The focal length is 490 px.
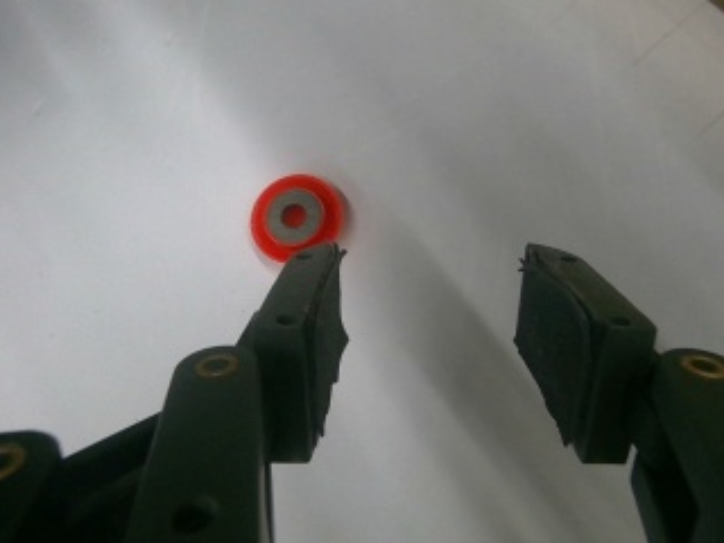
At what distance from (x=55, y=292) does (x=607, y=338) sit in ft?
0.57

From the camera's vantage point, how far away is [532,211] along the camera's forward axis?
148 mm

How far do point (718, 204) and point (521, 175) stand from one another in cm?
5.8

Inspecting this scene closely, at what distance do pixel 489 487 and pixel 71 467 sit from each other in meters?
0.11

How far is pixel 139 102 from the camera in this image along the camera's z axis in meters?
0.18

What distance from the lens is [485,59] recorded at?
0.16m

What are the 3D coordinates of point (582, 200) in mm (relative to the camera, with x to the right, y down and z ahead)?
(68, -22, 146)

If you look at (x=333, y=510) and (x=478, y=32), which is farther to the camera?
(x=478, y=32)

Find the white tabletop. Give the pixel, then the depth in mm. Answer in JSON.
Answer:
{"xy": [84, 170], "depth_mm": 182}

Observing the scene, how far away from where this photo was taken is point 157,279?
0.548ft

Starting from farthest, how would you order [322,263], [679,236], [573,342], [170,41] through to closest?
[170,41]
[679,236]
[322,263]
[573,342]

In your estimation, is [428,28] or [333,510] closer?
[333,510]

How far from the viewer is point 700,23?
5.92 inches

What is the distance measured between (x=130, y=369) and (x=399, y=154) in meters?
0.11

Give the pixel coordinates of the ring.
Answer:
(295,216)

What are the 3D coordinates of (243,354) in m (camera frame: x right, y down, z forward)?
(-0.018, 0.013, 0.076)

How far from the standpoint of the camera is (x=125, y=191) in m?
0.18

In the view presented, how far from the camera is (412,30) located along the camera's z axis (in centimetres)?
17.0

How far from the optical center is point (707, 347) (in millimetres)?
131
